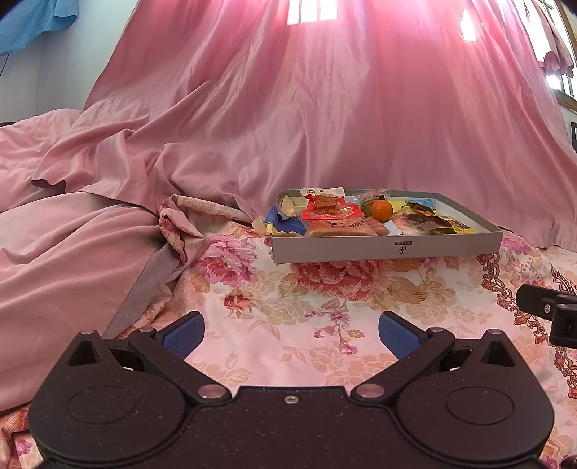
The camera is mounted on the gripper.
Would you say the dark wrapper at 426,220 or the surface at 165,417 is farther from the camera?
The dark wrapper at 426,220 lies farther out.
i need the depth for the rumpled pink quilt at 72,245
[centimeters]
23.2 cm.
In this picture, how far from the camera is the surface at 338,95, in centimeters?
52.9 cm.
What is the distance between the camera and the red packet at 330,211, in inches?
Maybe 15.2 in.
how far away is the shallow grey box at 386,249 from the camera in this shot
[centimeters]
It's roughly 32.6 cm from the lens.
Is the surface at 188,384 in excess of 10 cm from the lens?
no
